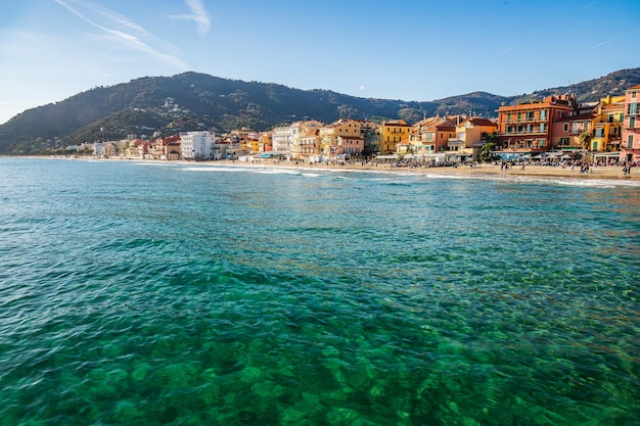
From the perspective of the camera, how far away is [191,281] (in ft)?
39.4

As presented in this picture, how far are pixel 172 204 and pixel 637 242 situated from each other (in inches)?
1113

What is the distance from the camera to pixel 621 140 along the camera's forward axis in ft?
186

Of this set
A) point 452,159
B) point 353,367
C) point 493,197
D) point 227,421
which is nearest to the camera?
point 227,421

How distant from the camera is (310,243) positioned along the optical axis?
16.8 metres

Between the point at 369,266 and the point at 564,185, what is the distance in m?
39.0

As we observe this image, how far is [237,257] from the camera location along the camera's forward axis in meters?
14.7

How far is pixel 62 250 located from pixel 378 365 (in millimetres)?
14538

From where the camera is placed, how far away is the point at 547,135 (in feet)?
216

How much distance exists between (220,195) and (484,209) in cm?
2278

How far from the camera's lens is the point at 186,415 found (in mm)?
6051

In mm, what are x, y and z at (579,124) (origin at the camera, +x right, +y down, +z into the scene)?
(41813, -14350, 62750)

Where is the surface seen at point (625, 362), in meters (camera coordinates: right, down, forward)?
(5.82, 2.85, 7.42)

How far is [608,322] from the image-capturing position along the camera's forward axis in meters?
9.03

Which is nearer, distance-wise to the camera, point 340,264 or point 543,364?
point 543,364

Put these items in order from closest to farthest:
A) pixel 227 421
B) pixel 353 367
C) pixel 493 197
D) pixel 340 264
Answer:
pixel 227 421 < pixel 353 367 < pixel 340 264 < pixel 493 197

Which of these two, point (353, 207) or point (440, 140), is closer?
point (353, 207)

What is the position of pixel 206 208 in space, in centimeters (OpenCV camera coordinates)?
(-808, -29, 2756)

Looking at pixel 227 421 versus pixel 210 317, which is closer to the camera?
pixel 227 421

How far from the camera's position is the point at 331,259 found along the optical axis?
1425 cm

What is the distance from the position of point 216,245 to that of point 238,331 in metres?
8.38

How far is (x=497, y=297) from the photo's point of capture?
10.5 m

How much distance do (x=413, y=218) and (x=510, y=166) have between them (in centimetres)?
4423
